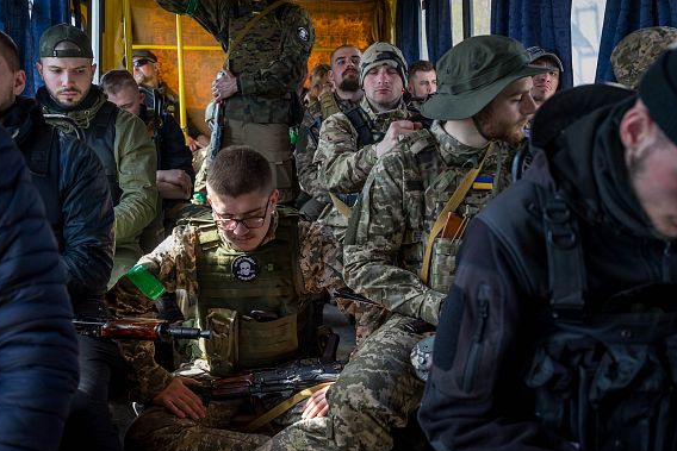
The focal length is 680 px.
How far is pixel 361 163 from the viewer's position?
352 centimetres

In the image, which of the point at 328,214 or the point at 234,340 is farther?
the point at 328,214

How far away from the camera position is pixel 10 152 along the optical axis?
1193 mm

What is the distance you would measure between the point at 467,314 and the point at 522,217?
0.69 feet

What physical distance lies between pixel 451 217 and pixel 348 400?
2.50 feet

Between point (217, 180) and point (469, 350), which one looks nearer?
point (469, 350)

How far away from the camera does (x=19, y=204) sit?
1171 millimetres

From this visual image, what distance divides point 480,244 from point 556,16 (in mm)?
4710

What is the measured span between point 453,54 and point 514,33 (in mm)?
3696

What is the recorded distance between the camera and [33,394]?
1136mm

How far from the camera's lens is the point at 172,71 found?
8.22m

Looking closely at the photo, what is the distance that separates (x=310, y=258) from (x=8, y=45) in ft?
4.41

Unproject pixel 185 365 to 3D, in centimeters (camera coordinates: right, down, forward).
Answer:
(-60, 55, 270)

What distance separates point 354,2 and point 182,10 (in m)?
4.08

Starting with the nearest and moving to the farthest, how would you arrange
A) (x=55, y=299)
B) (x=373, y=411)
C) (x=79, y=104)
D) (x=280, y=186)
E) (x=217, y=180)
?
(x=55, y=299) < (x=373, y=411) < (x=217, y=180) < (x=79, y=104) < (x=280, y=186)

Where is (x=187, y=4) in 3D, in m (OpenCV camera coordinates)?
(-1.06, -1.56, 4.83)

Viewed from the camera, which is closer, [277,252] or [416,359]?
[416,359]

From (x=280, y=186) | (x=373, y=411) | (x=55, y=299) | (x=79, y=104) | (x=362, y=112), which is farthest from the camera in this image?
(x=280, y=186)

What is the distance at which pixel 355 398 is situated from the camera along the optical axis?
209cm

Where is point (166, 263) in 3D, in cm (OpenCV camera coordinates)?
(-63, 14, 254)

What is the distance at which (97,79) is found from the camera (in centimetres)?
632

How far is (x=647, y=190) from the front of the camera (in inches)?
46.0

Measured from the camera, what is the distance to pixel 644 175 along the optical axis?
1.17 metres
